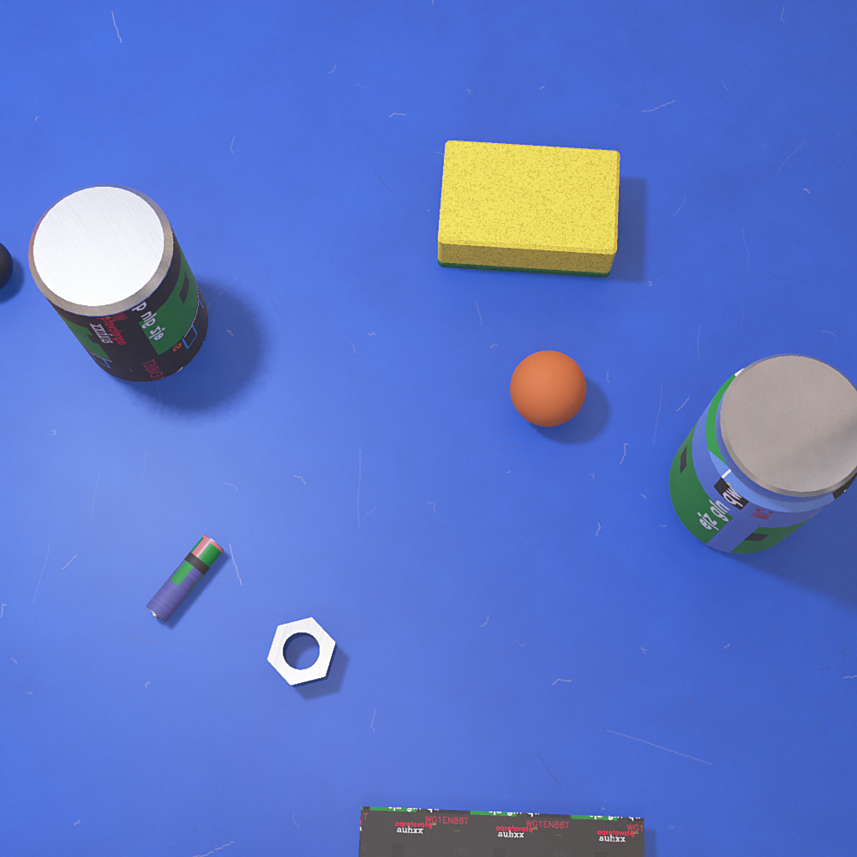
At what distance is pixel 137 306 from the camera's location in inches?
24.72

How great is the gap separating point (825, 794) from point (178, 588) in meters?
0.362

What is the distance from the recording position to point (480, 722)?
2.193 feet

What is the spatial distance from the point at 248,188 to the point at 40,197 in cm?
12.7

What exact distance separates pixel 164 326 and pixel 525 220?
0.213 m

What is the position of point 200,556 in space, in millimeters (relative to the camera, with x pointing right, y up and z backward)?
(-124, -70, -681)

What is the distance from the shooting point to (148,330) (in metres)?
0.657

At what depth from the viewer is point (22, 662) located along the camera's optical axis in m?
0.679

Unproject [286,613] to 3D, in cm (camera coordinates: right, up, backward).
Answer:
(-7.8, -10.2, -68.6)

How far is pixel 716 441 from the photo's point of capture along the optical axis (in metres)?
0.598

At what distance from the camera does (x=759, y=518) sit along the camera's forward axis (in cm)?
61.0

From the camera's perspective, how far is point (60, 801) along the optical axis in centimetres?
65.8

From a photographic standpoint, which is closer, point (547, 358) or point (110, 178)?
point (547, 358)

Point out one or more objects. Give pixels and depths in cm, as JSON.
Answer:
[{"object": "can", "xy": [119, 281], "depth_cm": 62.5}, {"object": "jar", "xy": [766, 453], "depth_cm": 57.9}]

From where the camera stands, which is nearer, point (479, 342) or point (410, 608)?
point (410, 608)

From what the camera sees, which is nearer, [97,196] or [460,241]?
[97,196]

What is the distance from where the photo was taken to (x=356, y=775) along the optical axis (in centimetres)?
66.1

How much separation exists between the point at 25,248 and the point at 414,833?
0.411m
